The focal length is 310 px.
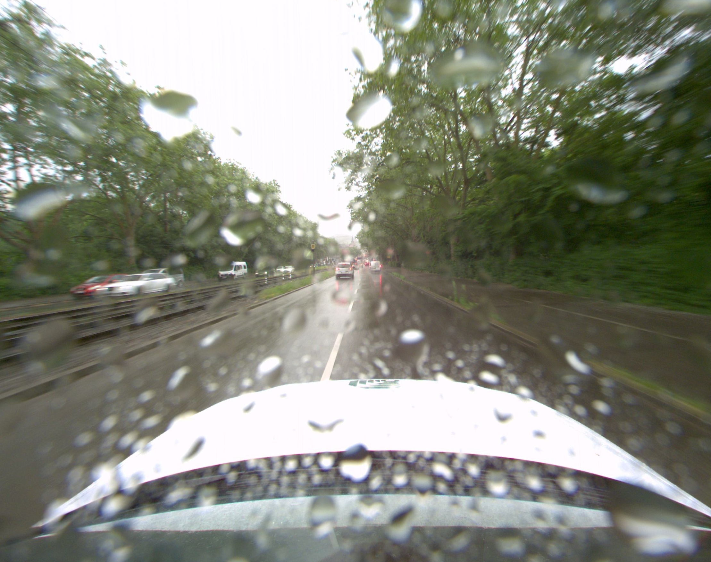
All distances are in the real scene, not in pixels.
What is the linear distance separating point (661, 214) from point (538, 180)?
506 cm

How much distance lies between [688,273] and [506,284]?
8.75 meters

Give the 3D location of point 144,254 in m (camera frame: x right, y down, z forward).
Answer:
(-25.67, -3.33, 39.03)

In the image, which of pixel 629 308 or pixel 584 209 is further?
pixel 584 209

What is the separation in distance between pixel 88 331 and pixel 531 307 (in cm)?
1161

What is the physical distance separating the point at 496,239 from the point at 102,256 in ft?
115

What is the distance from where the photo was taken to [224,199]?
5156 centimetres

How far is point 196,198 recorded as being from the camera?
3212cm

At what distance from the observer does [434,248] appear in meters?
31.9

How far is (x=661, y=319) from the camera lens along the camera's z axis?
20.3 ft

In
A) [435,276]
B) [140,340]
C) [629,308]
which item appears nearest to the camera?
[140,340]

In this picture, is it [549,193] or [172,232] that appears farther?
[172,232]

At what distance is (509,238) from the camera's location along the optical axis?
554 inches

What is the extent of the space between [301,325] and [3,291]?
2428 cm

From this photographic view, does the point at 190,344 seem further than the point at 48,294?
No

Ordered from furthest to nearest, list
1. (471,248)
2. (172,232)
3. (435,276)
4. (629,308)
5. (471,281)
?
(172,232), (435,276), (471,248), (471,281), (629,308)

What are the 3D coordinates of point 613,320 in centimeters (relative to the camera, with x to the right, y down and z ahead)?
(553, 84, 647)

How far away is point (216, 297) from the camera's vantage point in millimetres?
15429

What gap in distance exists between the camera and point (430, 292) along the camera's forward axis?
15.0 m

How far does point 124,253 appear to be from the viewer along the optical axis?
36687mm

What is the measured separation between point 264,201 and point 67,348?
2236 inches

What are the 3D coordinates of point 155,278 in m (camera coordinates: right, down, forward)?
(-12.64, -0.23, 20.45)

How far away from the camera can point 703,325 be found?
552cm
